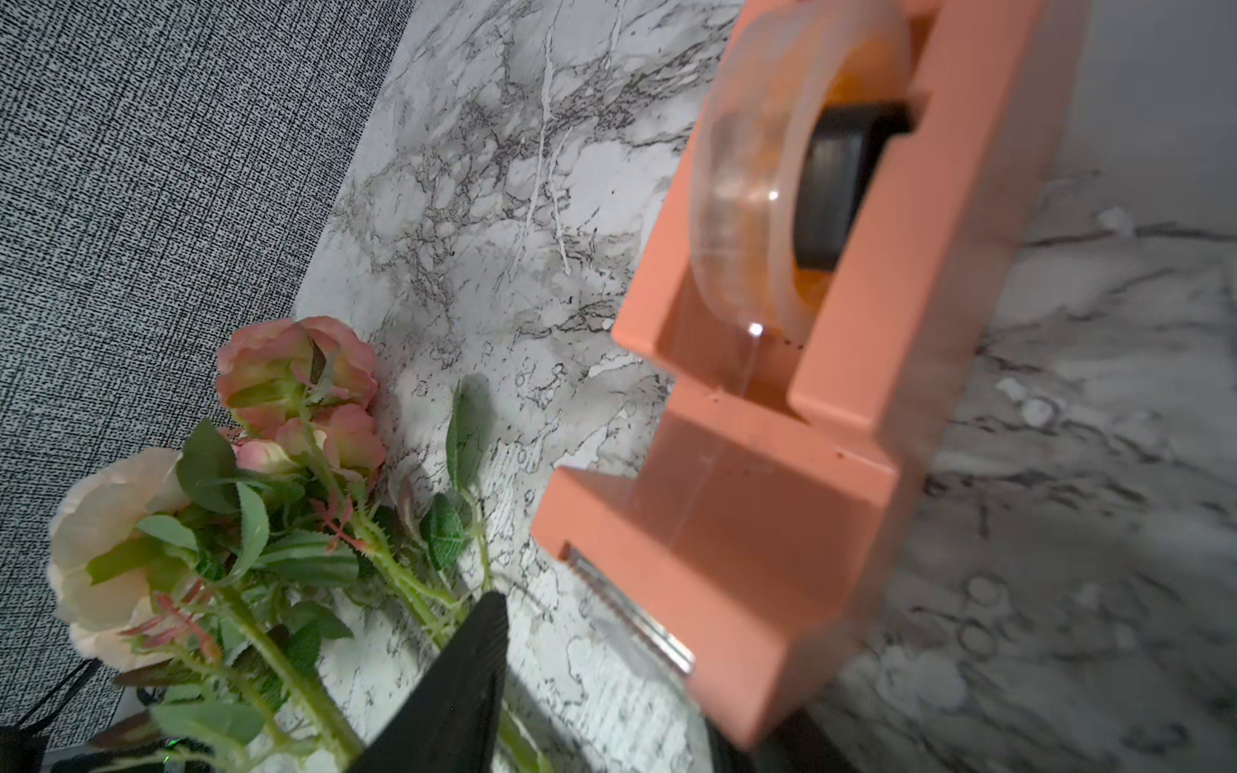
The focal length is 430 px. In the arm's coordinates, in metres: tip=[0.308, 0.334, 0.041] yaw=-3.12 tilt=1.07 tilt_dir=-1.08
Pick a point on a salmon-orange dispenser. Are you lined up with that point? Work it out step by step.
Salmon-orange dispenser: pixel (865, 167)
Spot straight below the gripper: (675, 617)
Error right in the picture ≈ 0.069 m
Error up in the picture ≈ 0.053 m
Picture right, in the arm's axes = (cos(yaw), sin(yaw)) = (cos(-3.12), sin(-3.12)) = (-1.000, -0.022)
Picture up, in the arm's axes = (-sin(yaw), cos(yaw)) = (0.022, -1.000)
Move = error right × picture right + error up × picture up = 0.069 × (-1.000, -0.022) + 0.053 × (0.022, -1.000) = (-0.068, -0.055) m
Target = tip + move = (0.308, 0.334) + (-0.068, -0.055) = (0.240, 0.279) m
Length of the move = √((-0.068)² + (-0.055)²) = 0.087 m
Lined up (within 0.02 m)? 0.087 ≥ 0.02, so no
